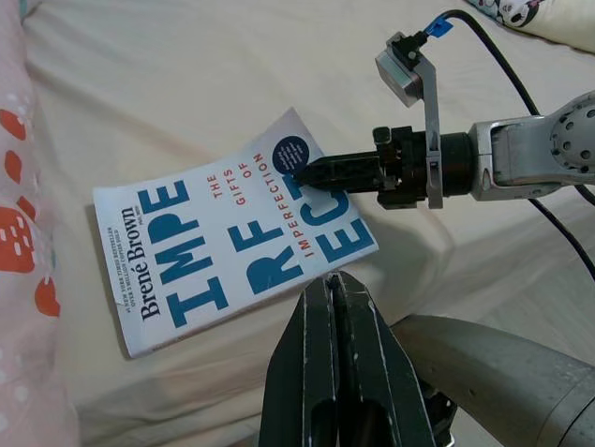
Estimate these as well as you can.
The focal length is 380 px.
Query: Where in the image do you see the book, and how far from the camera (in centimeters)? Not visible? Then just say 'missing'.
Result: (222, 252), 29.8 centimetres
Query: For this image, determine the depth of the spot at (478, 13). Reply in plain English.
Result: Roughly 78.0 centimetres.
